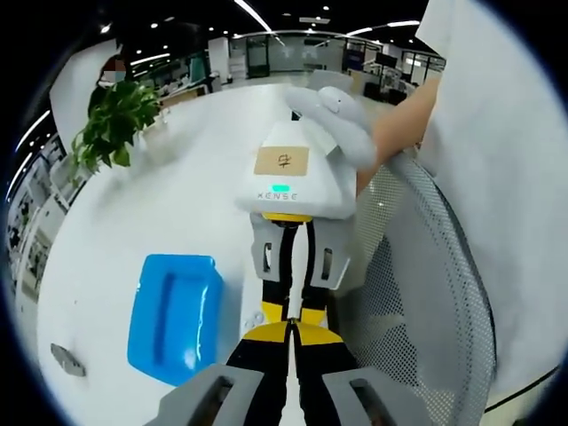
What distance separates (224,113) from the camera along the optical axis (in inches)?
27.24

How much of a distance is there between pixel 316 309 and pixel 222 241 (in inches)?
7.89

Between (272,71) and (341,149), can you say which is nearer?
(341,149)

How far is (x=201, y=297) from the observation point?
0.231 meters

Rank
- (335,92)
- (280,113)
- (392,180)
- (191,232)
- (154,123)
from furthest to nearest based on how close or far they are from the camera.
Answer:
(280,113), (154,123), (191,232), (392,180), (335,92)

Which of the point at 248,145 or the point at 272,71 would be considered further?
the point at 272,71

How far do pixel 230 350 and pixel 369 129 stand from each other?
26.0 centimetres

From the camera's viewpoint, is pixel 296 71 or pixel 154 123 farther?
pixel 296 71

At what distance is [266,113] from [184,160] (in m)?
0.394

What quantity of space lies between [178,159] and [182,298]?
43.6 centimetres

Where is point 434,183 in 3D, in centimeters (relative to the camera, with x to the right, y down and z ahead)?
(15.7, -5.5, 16.1)

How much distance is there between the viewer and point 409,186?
0.191 m

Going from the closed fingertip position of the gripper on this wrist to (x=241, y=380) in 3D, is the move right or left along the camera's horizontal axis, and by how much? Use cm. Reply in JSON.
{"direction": "left", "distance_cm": 2.1}

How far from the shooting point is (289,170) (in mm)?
79

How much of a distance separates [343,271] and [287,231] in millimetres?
56

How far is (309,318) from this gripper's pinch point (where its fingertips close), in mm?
45

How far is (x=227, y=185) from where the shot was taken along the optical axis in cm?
37.4

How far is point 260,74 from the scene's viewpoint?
152.18 inches

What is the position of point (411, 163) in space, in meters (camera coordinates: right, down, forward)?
(0.145, -0.084, 0.187)

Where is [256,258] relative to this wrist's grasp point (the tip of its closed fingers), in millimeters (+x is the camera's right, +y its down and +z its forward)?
(-36, -35, 44)

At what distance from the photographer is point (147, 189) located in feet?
1.269

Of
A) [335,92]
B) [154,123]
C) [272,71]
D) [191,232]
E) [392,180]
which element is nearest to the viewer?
[335,92]

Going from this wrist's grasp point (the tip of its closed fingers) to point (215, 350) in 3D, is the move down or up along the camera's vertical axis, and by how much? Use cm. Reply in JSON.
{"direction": "down", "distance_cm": 9.2}

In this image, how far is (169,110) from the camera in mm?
947

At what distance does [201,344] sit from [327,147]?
8.29 inches

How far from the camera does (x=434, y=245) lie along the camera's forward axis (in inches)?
6.01

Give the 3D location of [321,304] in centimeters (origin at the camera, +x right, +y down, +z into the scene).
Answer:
(2.4, 6.3, 15.3)
